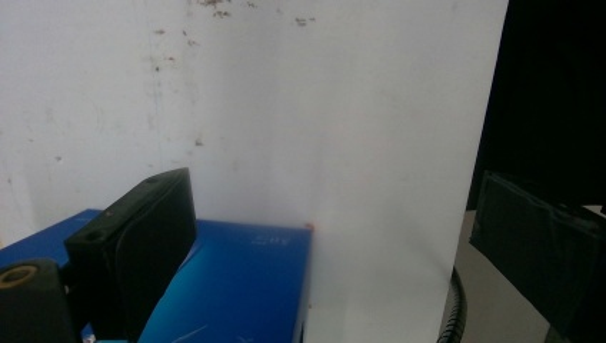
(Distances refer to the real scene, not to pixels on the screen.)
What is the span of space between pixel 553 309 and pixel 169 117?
0.300m

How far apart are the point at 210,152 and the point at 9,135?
0.213m

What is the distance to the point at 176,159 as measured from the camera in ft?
0.995

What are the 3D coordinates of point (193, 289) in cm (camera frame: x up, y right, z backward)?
(-8.1, -7.6, -21.3)

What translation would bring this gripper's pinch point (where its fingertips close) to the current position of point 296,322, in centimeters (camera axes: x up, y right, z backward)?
(-8.7, -1.4, -8.1)

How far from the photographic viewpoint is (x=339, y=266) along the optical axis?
1.043 ft

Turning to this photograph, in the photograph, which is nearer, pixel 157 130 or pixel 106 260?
pixel 106 260

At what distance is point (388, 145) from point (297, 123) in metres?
0.083

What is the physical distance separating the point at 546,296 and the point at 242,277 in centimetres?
19.4

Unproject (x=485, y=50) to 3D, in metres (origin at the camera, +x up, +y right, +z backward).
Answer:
(0.098, 0.148, -0.250)

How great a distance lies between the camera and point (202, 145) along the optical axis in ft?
0.973

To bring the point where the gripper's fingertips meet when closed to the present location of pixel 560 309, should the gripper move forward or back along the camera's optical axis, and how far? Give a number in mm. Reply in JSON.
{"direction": "back", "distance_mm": 45}

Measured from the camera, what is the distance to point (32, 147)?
0.317 metres

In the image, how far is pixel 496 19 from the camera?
0.797 ft

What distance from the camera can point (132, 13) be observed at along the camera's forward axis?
10.60 inches

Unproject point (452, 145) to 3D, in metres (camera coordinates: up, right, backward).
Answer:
(0.024, 0.132, -0.273)

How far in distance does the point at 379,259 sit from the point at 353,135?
5.07 inches

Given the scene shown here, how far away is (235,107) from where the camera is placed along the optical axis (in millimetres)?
283

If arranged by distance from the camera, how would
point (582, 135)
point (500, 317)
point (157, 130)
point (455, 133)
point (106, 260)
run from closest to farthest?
point (106, 260)
point (455, 133)
point (157, 130)
point (582, 135)
point (500, 317)

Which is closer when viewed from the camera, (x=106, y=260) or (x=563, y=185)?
(x=106, y=260)

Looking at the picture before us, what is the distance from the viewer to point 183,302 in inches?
7.90

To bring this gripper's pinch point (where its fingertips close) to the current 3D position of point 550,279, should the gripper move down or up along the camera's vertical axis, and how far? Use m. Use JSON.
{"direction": "down", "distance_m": 0.017}

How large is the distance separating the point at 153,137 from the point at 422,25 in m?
0.261

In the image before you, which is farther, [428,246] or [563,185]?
[563,185]

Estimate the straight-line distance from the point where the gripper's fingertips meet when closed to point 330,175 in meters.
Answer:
0.179

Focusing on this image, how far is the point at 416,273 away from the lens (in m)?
0.311

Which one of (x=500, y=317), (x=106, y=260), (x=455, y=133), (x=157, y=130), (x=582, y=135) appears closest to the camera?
(x=106, y=260)
